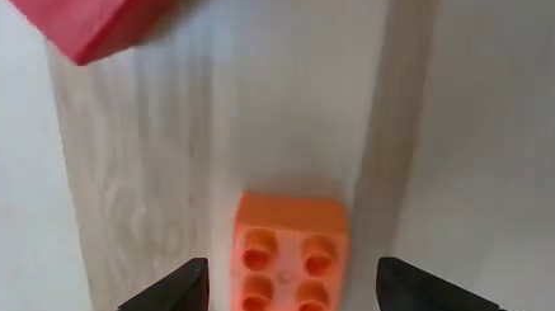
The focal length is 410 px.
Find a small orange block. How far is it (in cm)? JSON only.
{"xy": [291, 230], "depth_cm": 11.0}
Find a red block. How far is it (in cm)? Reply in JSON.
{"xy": [95, 12], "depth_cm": 7.7}
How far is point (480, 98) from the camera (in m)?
0.107
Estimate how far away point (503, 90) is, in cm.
10.5
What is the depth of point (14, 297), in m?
0.157
